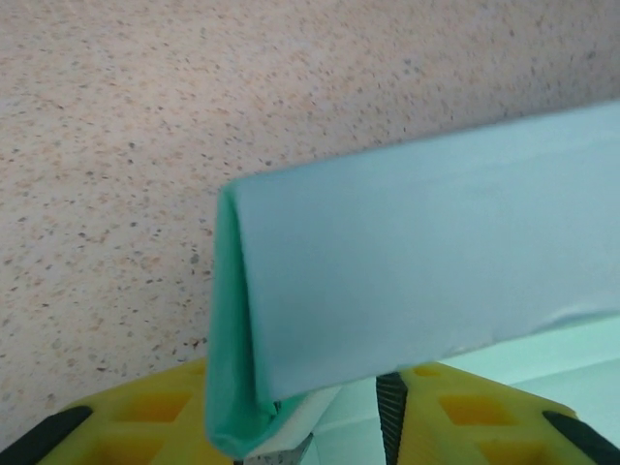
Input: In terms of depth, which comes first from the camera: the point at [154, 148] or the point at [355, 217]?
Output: The point at [355, 217].
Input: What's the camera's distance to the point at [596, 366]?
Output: Approximately 14.3 cm.
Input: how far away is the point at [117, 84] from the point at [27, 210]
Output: Approximately 9.5 cm.
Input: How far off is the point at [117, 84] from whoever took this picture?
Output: Approximately 23.5 cm.
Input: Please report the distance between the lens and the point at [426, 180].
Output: Approximately 6.5 cm.
